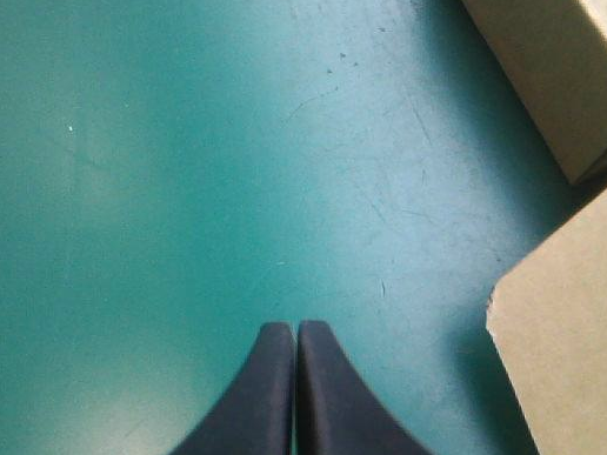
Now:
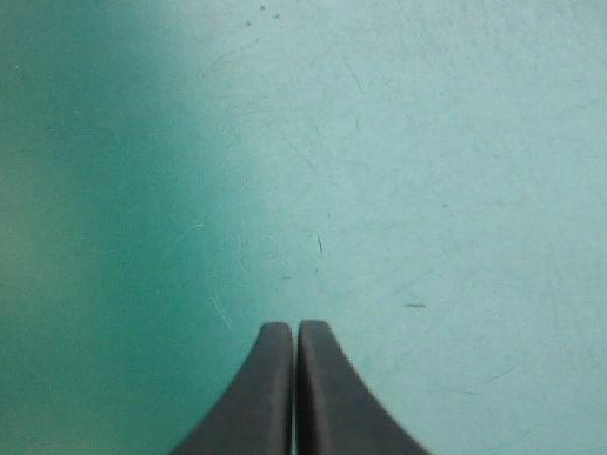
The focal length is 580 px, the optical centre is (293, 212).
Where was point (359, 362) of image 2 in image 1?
[412, 397]
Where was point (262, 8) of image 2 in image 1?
[343, 56]
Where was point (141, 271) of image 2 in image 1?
[231, 301]
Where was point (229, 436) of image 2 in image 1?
on the gripper
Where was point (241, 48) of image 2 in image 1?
[321, 96]
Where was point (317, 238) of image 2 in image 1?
[381, 282]
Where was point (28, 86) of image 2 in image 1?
[136, 125]
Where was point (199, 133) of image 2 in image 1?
[281, 177]
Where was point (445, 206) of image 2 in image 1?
[499, 260]
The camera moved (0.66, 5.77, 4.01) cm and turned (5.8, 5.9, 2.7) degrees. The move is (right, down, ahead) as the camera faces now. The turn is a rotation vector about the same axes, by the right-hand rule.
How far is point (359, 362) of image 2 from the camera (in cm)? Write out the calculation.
Match in image 1: (412, 397)
Lens distortion: small
Corrected for the turn = (412, 397) rotated by (-5.8, -5.9, -2.7) degrees = (364, 456)
Parallax in y = 456 − 362 = 94 px
Pixels from centre = 456 − 212 = 244 px
Depth = (focal length × move down − pixels from centre × move ahead) / parallax = (580 × 5.77 − 244 × 4.01) / 94 = (3346.6 − 978.44) / 94 = 2368.16 / 94 = 25.2 cm
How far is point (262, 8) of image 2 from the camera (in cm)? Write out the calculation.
Match in image 1: (343, 56)
Lens distortion: small
Corrected for the turn = (343, 56) rotated by (-5.8, -5.9, -2.7) degrees = (277, 117)
Parallax in y = 117 − 8 = 109 px
Pixels from centre = 117 − 212 = -95 px
Depth = (focal length × move down − pixels from centre × move ahead) / parallax = (580 × 5.77 − (-95) × 4.01) / 109 = (3346.6 − (-380.95)) / 109 = 3727.55 / 109 = 34.2 cm
